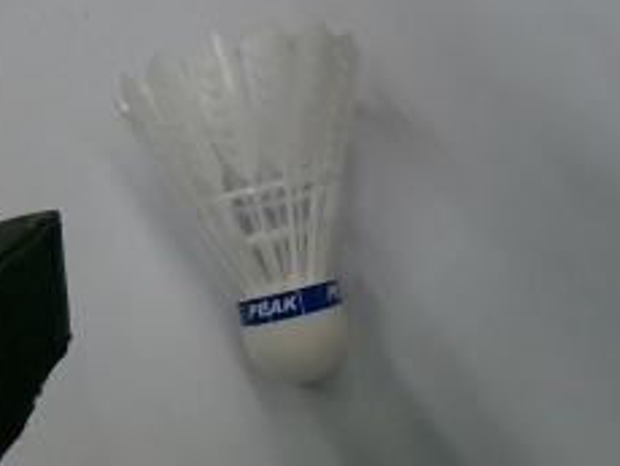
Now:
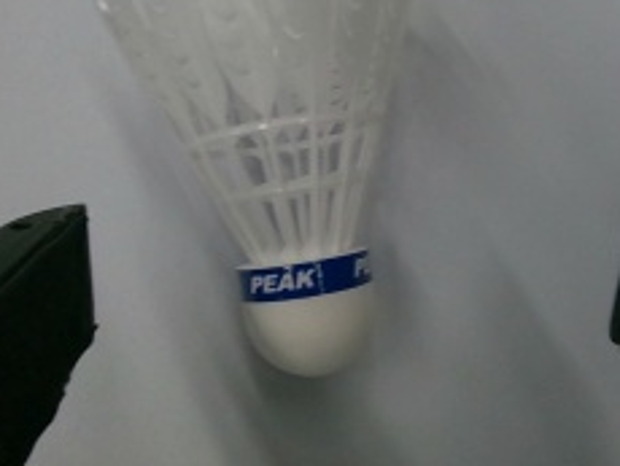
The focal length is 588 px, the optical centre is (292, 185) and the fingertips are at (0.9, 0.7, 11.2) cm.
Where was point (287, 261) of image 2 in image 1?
[275, 292]
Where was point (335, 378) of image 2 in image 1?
[319, 386]
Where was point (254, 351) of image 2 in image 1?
[253, 366]
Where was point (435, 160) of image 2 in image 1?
[389, 204]
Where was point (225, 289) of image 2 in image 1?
[227, 322]
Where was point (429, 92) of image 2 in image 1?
[380, 153]
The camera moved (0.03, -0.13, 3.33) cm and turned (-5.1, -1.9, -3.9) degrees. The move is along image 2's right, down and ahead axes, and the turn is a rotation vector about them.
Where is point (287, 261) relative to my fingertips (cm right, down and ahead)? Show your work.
Match in image 1: (275, 292)
Lens distortion: small
Corrected for the turn = (275, 292) rotated by (5.1, 1.9, 3.9) degrees = (289, 238)
Parallax in y = 238 − 261 = -23 px
Pixels from centre = 238 − 185 = 53 px
Depth = (focal length × move down − pixels from centre × move ahead) / parallax = (588 × (-0.13) − 53 × 3.33) / (-23) = (-76.44 − 176.49) / (-23) = -252.93 / (-23) = 11.0 cm
Right of the camera = (x − centre x) × depth / focal length = (287 − 292) × 11.0 / 588 = -0.1 cm
Down from the camera = (y − centre y) × depth / focal length = (261 − 185) × 11.0 / 588 = 1.4 cm
Offset = (right, down, depth) − fingertips = (-0.1, 1.4, 11.0) − (0.9, 0.7, 11.2) = (-1.0, 0.7, -0.2) cm
Would the fingertips close on that exact spot? yes
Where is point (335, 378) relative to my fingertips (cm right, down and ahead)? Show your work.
Match in image 1: (319, 386)
Lens distortion: small
Corrected for the turn = (319, 386) rotated by (5.1, 1.9, 3.9) degrees = (326, 331)
Parallax in y = 331 − 378 = -47 px
Pixels from centre = 331 − 185 = 146 px
Depth = (focal length × move down − pixels from centre × move ahead) / parallax = (588 × (-0.13) − 146 × 3.33) / (-47) = (-76.44 − 486.18) / (-47) = -562.62 / (-47) = 12.0 cm
Right of the camera = (x − centre x) × depth / focal length = (335 − 292) × 12.0 / 588 = 0.9 cm
Down from the camera = (y − centre y) × depth / focal length = (378 − 185) × 12.0 / 588 = 3.9 cm
Offset = (right, down, depth) − fingertips = (0.9, 3.9, 12.0) − (0.9, 0.7, 11.2) = (0.0, 3.2, 0.8) cm
Would the fingertips close on that exact spot? no
